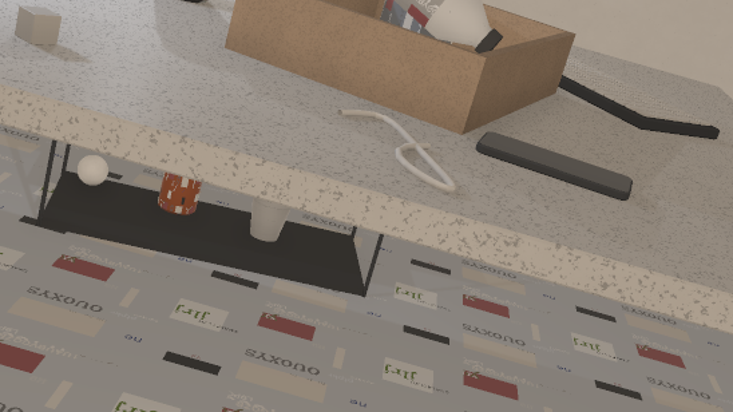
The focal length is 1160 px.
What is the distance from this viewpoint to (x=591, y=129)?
4.205ft

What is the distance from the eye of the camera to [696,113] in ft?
5.18

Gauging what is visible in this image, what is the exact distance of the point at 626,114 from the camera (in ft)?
4.51

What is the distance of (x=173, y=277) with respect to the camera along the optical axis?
7.338 feet

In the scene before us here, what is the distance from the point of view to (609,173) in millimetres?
1067

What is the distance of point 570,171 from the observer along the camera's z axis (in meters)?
1.03

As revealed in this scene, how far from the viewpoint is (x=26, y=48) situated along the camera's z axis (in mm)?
953

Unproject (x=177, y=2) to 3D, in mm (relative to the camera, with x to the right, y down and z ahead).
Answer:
(-215, -232, 1323)

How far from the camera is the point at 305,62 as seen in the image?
1132 mm

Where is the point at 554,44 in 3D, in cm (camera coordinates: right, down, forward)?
(21.1, -18.1, 131.8)

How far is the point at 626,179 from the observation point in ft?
3.48

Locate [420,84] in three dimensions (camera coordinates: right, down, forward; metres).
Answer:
(0.050, -0.113, 1.092)
